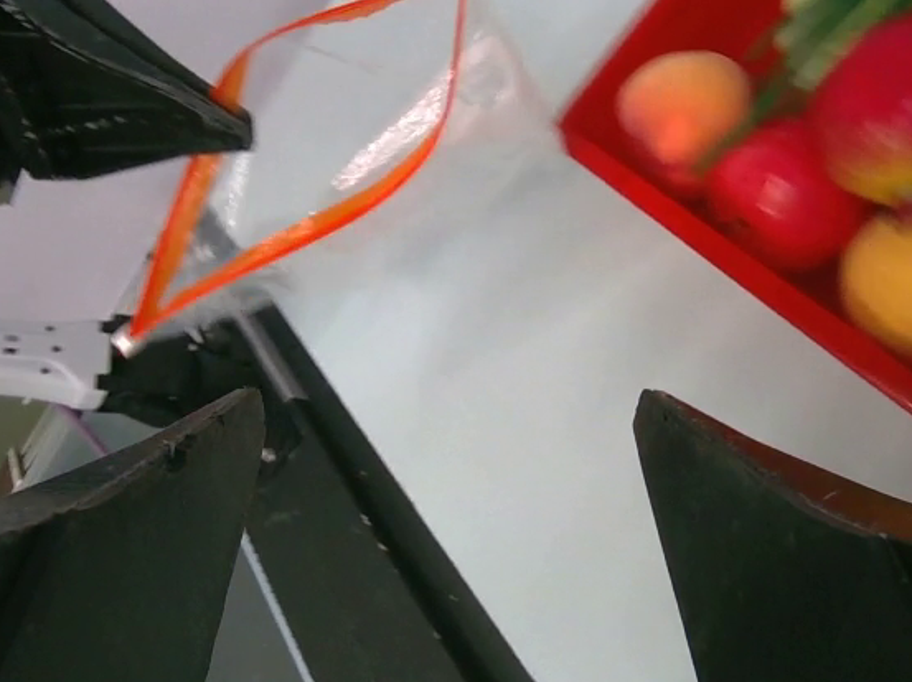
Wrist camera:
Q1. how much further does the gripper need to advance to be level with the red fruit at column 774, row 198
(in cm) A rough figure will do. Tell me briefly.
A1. Approximately 16 cm.

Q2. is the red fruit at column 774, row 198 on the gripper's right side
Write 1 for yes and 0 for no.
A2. 1

